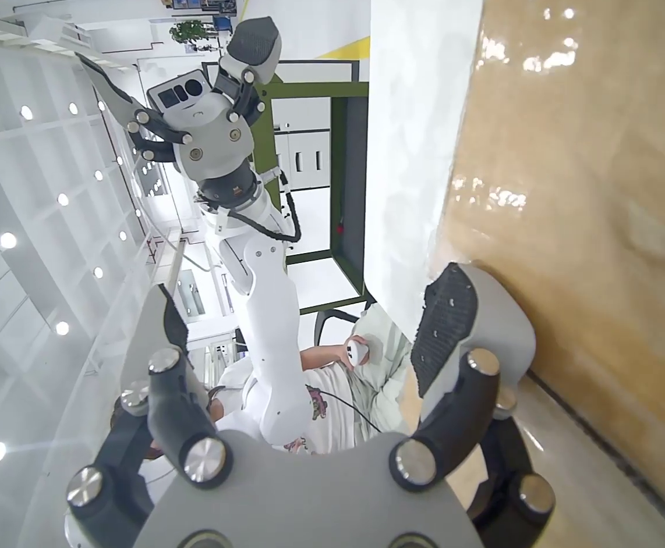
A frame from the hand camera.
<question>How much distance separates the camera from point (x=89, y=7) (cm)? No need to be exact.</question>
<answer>381 cm</answer>
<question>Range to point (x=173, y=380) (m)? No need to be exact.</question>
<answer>0.07 m</answer>
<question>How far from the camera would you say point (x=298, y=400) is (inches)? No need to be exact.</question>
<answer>18 in</answer>
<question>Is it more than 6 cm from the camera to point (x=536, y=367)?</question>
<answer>yes</answer>
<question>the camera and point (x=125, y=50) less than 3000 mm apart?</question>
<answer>no</answer>
